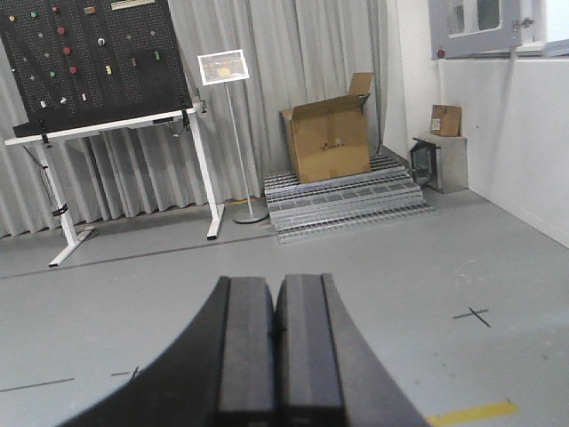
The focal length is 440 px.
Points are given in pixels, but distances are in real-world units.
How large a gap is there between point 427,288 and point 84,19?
2.29 meters

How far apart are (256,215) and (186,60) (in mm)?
1236

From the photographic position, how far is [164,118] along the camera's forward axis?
103.13 inches

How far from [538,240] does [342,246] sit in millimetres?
936

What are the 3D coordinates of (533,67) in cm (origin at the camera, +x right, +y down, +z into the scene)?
(117.4, -57.5, 200.8)

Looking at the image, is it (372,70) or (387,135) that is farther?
(387,135)

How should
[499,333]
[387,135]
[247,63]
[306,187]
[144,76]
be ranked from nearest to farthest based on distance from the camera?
[499,333], [144,76], [306,187], [247,63], [387,135]

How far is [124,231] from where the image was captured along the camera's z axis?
3.23m

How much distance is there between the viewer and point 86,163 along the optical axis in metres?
3.35

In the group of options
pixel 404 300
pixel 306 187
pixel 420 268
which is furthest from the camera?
pixel 306 187

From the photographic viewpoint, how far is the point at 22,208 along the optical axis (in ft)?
11.36

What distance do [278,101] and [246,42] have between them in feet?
1.62

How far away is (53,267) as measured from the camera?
2797 mm

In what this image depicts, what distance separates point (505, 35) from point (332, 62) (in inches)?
55.32

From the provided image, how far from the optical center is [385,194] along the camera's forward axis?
107.57 inches

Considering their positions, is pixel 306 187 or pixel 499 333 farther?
pixel 306 187

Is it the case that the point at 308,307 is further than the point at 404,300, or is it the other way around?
the point at 404,300

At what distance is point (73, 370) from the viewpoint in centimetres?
172.4

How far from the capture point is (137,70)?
8.408 feet

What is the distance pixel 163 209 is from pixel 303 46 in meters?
1.65

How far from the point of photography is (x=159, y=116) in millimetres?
2600

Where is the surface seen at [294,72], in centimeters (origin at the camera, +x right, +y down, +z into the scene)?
(14.9, -91.8, 332.6)

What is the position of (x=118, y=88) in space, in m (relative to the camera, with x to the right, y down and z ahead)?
(-0.918, -0.618, 2.590)
